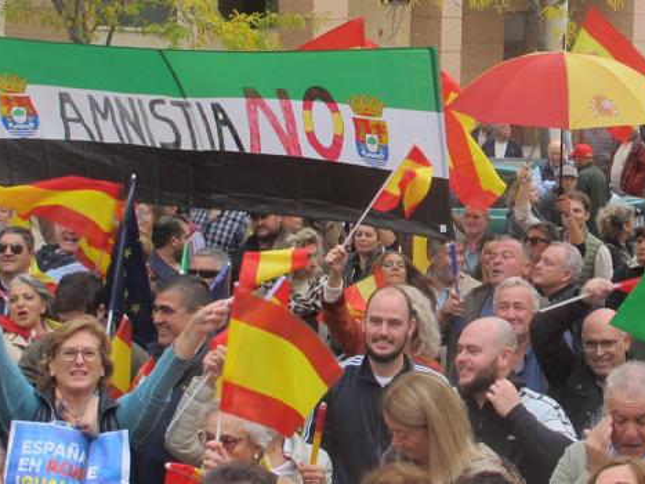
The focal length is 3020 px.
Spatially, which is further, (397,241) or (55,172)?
(397,241)

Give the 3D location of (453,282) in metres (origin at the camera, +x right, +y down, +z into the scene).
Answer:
(0.77, 0.24, 17.66)

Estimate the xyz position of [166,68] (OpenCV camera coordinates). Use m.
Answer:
(-0.87, -0.97, 16.88)

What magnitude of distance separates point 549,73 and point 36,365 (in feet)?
28.2

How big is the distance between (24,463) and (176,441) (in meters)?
1.33

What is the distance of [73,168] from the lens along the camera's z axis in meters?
16.4

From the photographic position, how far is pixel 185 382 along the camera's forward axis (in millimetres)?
12441

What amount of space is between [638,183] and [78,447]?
23640 mm

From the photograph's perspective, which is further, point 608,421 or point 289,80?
point 289,80

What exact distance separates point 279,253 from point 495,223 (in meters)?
17.1

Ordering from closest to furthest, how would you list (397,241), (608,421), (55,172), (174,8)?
(608,421)
(55,172)
(397,241)
(174,8)

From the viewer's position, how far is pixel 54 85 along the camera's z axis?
16567 mm

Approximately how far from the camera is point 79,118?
16596 millimetres

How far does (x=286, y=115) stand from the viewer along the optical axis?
16.7m

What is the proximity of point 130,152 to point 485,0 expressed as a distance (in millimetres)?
24750

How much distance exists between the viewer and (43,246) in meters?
19.6

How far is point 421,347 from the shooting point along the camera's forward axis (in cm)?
1335

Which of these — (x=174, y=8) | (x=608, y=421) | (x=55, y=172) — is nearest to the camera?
(x=608, y=421)

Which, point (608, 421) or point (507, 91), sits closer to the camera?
point (608, 421)

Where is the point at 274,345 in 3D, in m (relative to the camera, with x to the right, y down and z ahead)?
(-0.17, 0.37, 10.87)

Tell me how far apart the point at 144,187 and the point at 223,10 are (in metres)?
43.6

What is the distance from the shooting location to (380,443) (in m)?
12.4

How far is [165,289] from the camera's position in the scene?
13.4 meters
